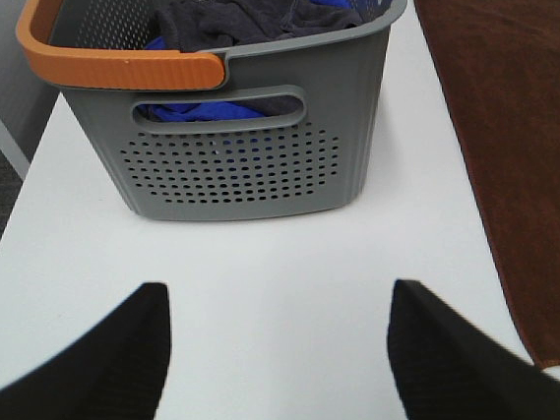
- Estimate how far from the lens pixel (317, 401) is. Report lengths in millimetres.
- Roughly 351 millimetres from the viewpoint.
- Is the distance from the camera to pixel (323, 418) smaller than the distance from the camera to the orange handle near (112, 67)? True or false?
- false
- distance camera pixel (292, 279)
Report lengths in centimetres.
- Looks like 41 centimetres.
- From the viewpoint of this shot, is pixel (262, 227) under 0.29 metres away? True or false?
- false
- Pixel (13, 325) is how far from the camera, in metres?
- The camera is 0.40 metres from pixel (13, 325).
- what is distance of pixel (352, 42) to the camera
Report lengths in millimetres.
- That's 297 millimetres.
